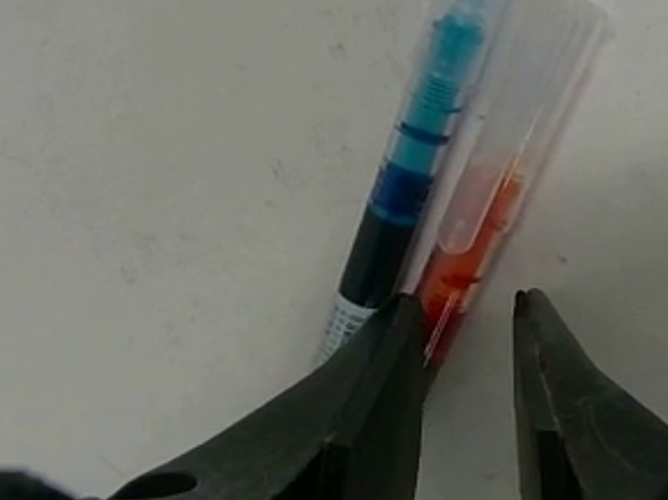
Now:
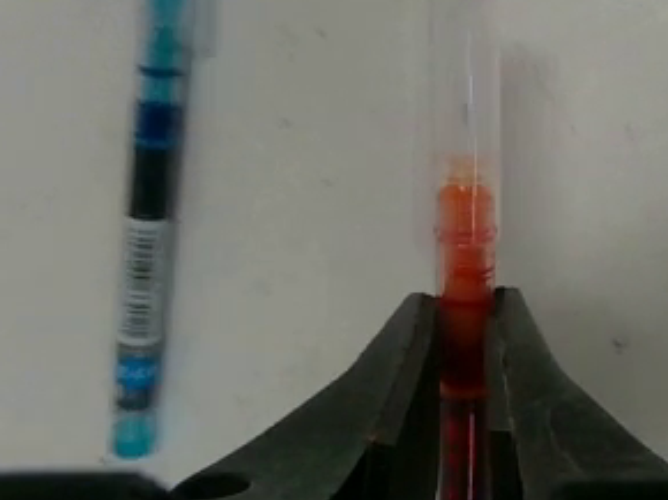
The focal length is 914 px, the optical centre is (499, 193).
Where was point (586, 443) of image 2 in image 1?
on the gripper
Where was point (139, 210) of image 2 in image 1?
[347, 285]
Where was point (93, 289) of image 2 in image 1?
[272, 363]
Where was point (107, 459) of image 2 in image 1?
out of view
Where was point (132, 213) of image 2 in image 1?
[338, 286]
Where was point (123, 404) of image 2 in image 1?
hidden
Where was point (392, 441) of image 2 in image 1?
on the gripper
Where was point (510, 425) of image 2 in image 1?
on the gripper
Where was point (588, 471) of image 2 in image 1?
on the gripper
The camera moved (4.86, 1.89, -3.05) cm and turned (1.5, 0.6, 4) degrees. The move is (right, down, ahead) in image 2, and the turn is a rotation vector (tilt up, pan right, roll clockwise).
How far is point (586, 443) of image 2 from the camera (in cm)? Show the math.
Same point in image 1: it moves with the camera, so can't triangulate
Estimated depth ≈ 8.4 cm
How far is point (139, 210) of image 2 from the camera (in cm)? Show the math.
Same point in image 1: (347, 285)
Lens distortion: small
With the camera's turn undone = (347, 285) rotated by (-1.5, -0.6, -4) degrees = (344, 320)
Parallax in x = 344 − 139 = 205 px
Pixels from centre = 344 − 499 = -155 px
Depth = (focal length × move right − pixels from centre × move ahead) / parallax = (914 × 4.86 − (-155) × (-3.05)) / 205 = (4442.04 − 472.75) / 205 = 3969.29 / 205 = 19.4 cm
